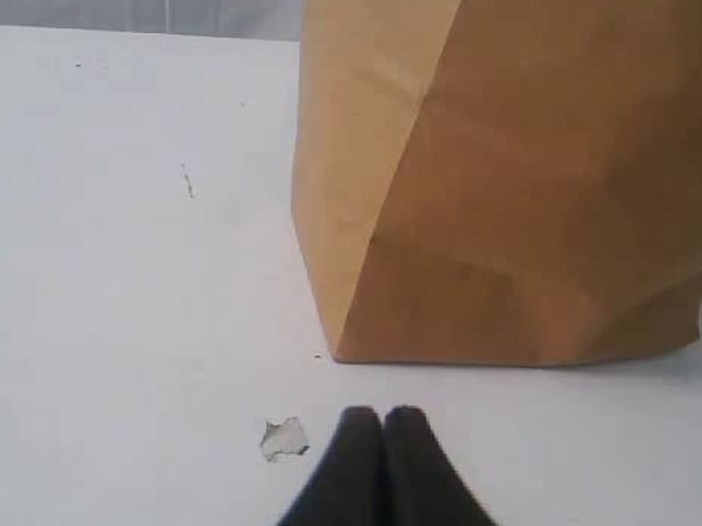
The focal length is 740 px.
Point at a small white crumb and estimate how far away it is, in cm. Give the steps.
Position in the image: (285, 437)
Endpoints: (260, 444), (304, 434)
Apparent span = sqrt((304 - 260)^2 + (444 - 434)^2) = 45 px
Real span ≈ 1.9 cm
Distance = focal length * real span / apparent span = 740 * 1.9 / 45 = 31.2 cm
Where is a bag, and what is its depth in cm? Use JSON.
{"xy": [540, 162], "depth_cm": 27.6}
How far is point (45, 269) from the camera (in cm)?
37.3
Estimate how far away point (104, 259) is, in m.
0.388
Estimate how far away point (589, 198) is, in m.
0.292
